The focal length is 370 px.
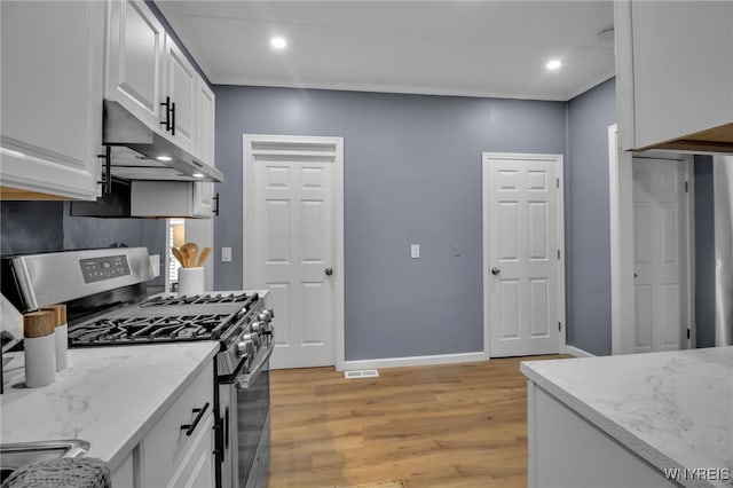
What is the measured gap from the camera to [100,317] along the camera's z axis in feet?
5.15

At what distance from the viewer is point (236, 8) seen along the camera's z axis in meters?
2.34

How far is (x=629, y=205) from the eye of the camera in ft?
7.73

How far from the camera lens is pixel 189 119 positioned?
77.9 inches

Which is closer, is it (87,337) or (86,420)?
(86,420)

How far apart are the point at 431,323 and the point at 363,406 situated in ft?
3.81

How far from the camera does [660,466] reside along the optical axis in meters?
0.63

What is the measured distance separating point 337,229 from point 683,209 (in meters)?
2.92

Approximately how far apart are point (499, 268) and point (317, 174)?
202 centimetres

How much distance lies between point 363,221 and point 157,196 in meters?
1.82

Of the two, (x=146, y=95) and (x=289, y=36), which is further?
(x=289, y=36)

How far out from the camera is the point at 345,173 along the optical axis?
341 centimetres

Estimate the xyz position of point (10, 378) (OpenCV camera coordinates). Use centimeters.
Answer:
(-89, 34, 92)

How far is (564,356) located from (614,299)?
880 millimetres

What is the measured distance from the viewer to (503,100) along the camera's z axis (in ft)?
12.1

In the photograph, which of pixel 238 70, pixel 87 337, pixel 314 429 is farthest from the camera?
pixel 238 70

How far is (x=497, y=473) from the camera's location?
6.26ft

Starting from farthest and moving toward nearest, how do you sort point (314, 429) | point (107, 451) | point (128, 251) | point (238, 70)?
point (238, 70), point (314, 429), point (128, 251), point (107, 451)

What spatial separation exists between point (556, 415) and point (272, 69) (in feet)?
10.4

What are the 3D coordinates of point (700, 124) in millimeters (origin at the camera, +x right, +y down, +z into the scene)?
(563, -202, 618)

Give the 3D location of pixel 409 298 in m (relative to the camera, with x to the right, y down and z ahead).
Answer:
(0.41, 0.52, 3.52)

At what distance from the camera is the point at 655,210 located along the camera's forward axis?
312 cm

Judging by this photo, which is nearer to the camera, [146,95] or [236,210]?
[146,95]
